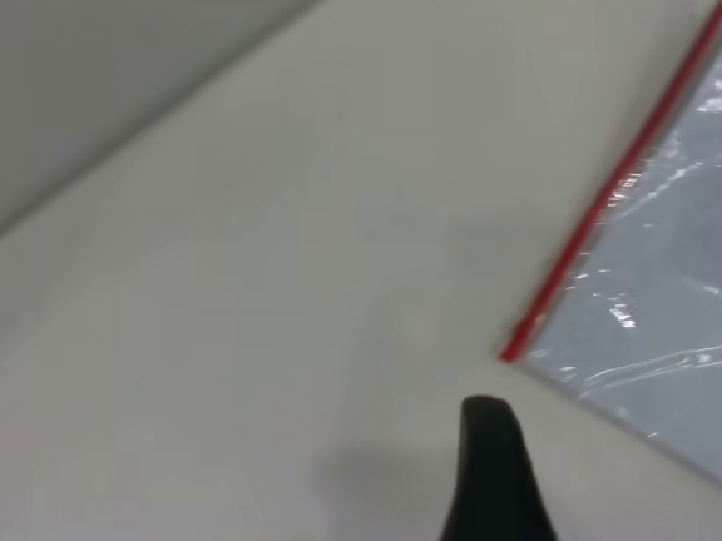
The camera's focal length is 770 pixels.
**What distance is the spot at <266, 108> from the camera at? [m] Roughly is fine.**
Looks like 0.61 metres.

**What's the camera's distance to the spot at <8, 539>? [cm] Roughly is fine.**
I'd estimate 55 centimetres.

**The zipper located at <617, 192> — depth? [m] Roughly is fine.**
Around 0.56 metres.

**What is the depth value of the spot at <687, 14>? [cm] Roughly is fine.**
Approximately 60 centimetres.

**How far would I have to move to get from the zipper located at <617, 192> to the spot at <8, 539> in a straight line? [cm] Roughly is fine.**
Straight line: 50 centimetres.

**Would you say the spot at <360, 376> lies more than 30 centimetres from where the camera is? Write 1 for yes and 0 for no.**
1

